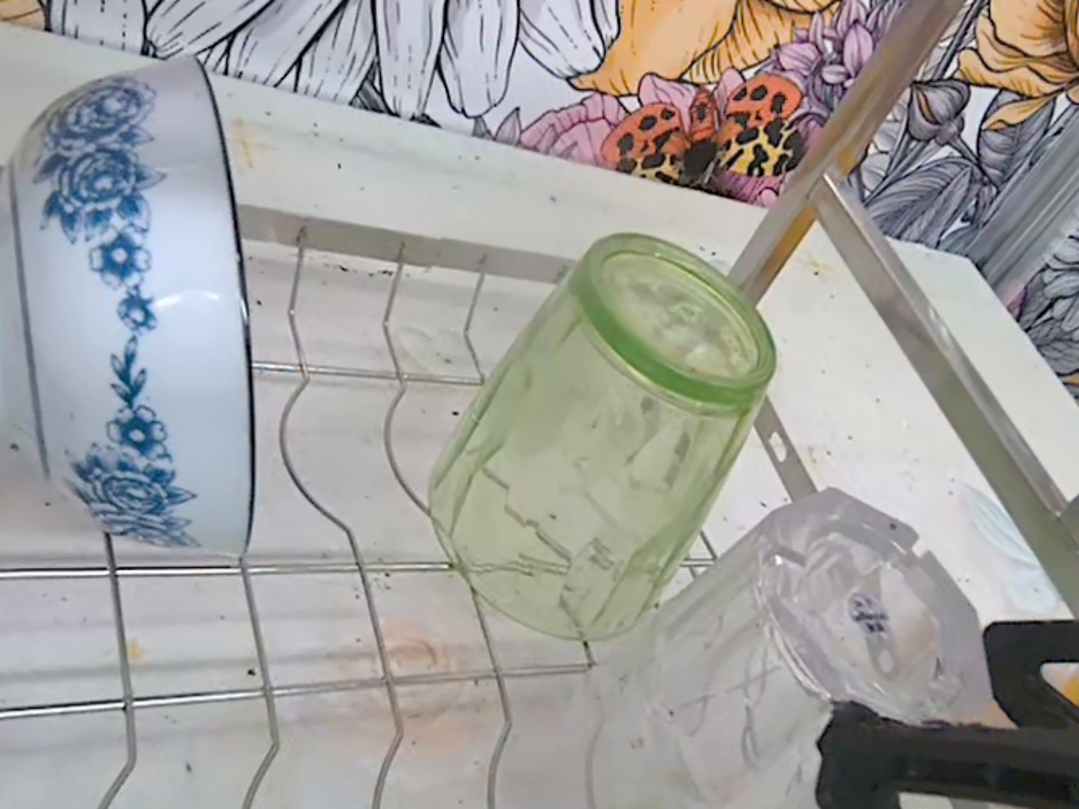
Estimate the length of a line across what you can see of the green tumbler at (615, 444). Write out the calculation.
Actual size ≈ 7.1 cm
Opposite edges: (495, 371), (711, 504)
Apparent size = √((711 − 495)² + (504 − 371)²) = 254 px
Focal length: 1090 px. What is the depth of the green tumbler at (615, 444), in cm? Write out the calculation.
Depth = focal length × actual size ÷ apparent size = 1090 × 7.1 ÷ 254 = 30.5 cm
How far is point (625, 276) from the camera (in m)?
0.293
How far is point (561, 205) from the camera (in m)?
0.611
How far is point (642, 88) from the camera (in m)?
0.670
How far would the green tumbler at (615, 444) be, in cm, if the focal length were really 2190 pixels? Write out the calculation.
Depth = focal length × actual size ÷ apparent size = 2190 × 7.1 ÷ 254 = 61.2 cm
